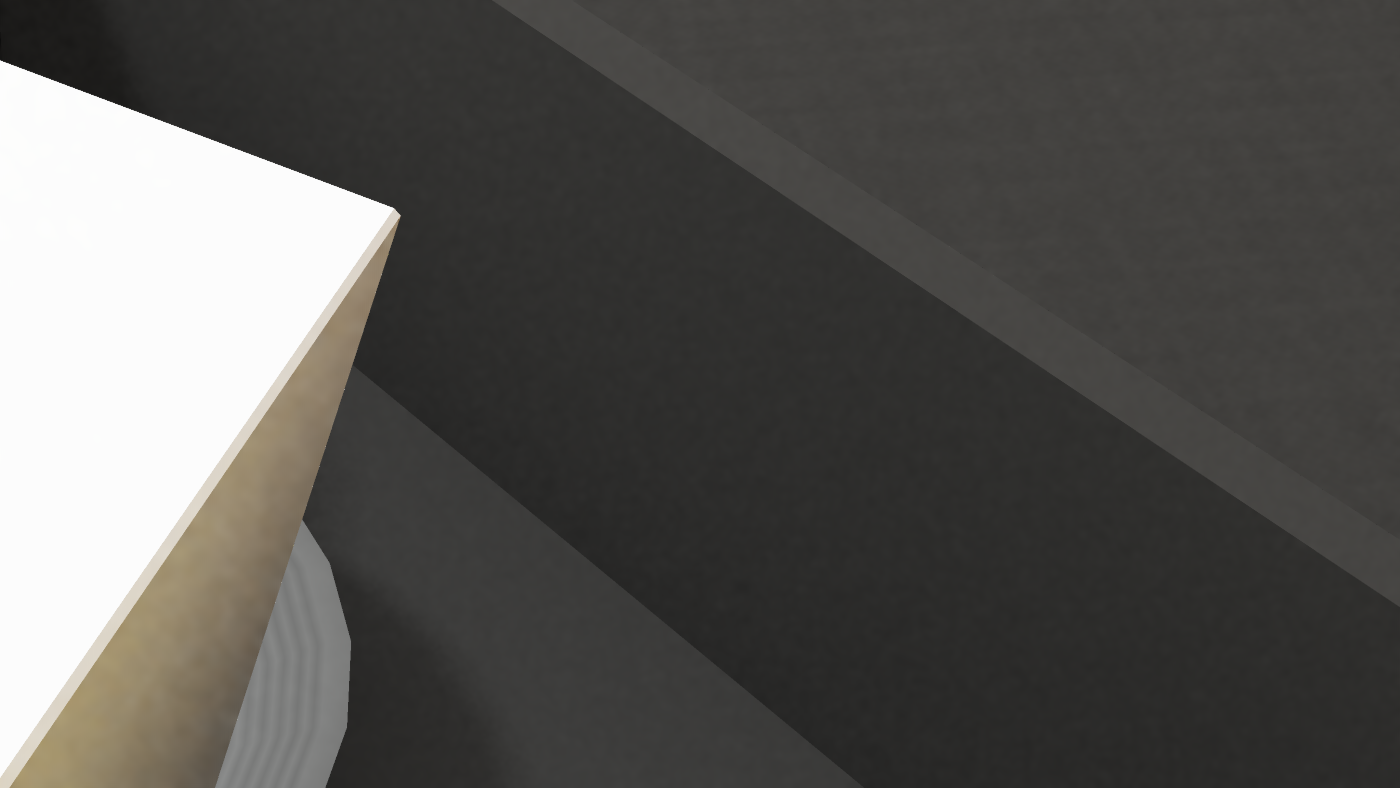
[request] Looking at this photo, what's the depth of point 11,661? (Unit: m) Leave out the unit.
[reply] 0.314
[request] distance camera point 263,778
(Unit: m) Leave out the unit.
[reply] 0.468
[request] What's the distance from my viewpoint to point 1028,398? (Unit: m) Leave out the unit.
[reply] 0.446
